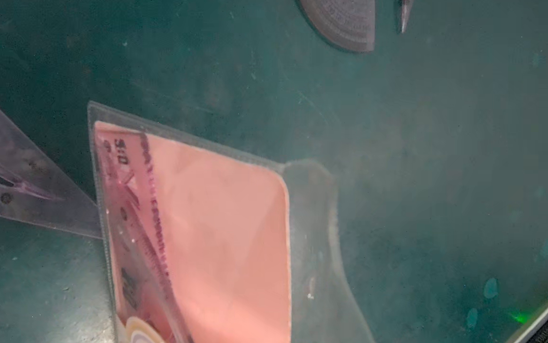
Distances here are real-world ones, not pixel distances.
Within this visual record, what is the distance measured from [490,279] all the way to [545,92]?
0.144m

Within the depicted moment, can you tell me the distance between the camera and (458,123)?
26.0cm

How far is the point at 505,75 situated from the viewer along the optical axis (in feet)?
0.926

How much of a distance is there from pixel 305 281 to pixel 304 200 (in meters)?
0.047

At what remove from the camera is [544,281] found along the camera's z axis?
35.0cm

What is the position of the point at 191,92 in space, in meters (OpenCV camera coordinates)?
(-0.040, -0.035, 0.152)

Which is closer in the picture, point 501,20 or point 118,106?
point 118,106

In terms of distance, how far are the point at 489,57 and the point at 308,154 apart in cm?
16.0

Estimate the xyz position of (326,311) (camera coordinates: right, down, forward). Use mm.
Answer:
(32, 85, 212)

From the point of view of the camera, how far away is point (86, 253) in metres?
0.129

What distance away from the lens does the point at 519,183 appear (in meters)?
0.308

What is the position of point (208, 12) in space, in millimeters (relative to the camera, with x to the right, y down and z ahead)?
(-32, -69, 154)

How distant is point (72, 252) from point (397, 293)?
218mm

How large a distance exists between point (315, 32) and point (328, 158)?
6.4 centimetres

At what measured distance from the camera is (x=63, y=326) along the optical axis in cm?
12.5

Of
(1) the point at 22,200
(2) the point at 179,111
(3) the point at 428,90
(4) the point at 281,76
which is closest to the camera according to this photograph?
(1) the point at 22,200

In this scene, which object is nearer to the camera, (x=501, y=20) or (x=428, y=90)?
(x=428, y=90)

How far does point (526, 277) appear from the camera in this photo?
333 millimetres

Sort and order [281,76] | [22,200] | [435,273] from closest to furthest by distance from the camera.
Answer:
[22,200] → [281,76] → [435,273]

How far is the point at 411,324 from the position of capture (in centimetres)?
25.8

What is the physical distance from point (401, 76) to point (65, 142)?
0.197m

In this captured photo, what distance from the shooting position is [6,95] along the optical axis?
10.9 cm

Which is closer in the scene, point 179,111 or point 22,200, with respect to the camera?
point 22,200
